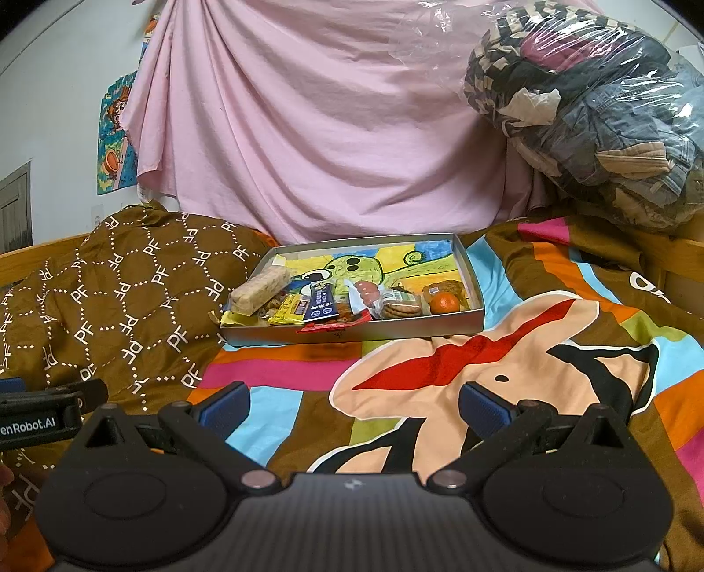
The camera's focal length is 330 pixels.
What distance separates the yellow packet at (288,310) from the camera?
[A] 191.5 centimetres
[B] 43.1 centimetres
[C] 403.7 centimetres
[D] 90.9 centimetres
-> B
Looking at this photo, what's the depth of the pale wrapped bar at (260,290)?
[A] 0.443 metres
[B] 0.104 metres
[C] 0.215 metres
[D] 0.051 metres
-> A
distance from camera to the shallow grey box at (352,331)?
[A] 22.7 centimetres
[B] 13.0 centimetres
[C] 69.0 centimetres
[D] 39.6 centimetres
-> D
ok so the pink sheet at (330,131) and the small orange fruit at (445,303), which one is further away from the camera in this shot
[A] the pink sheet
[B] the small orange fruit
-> A
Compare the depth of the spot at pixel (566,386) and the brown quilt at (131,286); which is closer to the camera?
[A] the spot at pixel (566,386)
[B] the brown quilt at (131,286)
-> A
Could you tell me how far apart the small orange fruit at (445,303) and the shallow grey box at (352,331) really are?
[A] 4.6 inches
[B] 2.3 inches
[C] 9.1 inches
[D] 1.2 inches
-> A
